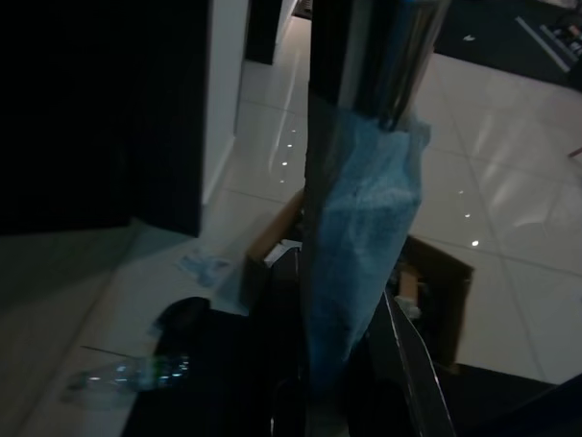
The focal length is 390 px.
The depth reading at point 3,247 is 829 millimeters.
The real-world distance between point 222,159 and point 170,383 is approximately 578 millimeters.
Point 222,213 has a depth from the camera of 1008 millimeters.
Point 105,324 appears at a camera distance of 773 millimeters.
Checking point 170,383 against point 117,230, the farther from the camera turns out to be point 117,230.
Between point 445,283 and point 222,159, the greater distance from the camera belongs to point 222,159.
